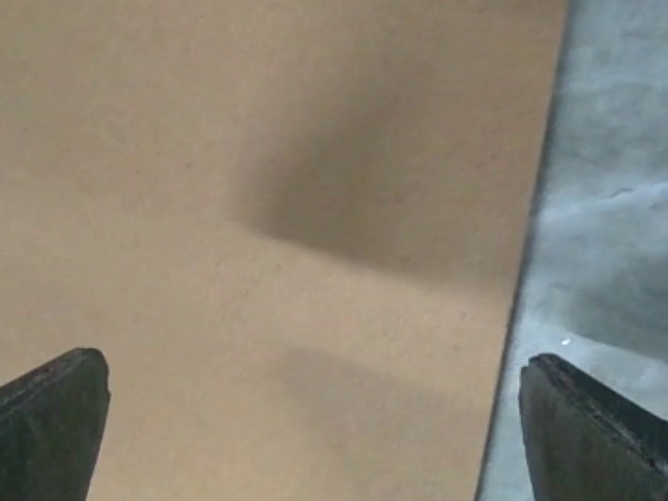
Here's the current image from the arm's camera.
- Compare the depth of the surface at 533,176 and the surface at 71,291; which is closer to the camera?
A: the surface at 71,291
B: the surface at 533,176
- B
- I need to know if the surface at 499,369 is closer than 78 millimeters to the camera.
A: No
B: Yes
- A
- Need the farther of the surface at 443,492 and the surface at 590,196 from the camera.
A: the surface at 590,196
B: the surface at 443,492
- B
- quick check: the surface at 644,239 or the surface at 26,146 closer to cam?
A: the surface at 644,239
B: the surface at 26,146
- A
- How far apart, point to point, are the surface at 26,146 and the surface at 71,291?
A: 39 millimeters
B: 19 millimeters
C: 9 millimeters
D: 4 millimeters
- A
